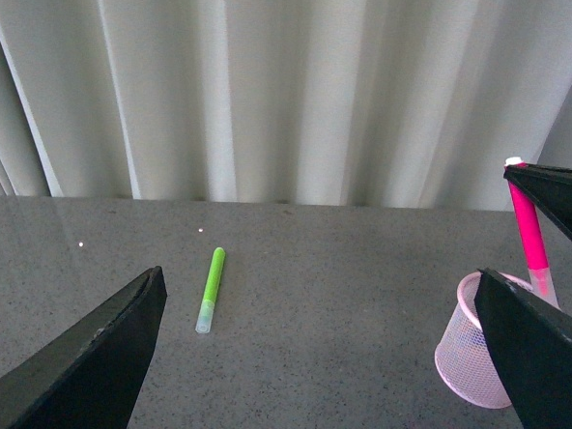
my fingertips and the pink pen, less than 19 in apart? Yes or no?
Yes.
